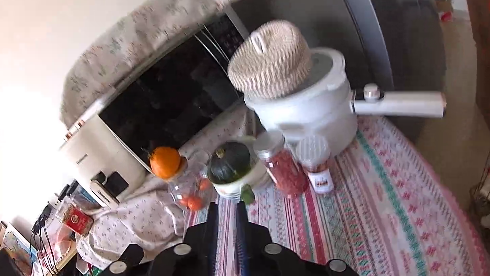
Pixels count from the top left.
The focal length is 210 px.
Operator: If the photo were read like a map with north at the top, which of the woven lid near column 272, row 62 or the dark squash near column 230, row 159 would be further north?
Robot: The woven lid.
Operator: Which of the woven lid or the dark squash survives longer if the picture is cropped downward from its top?
Robot: The dark squash.
Operator: Would a stick that only spans the distance from the camera to the woven lid be long enough to touch the dark squash from the camera?
Robot: No.
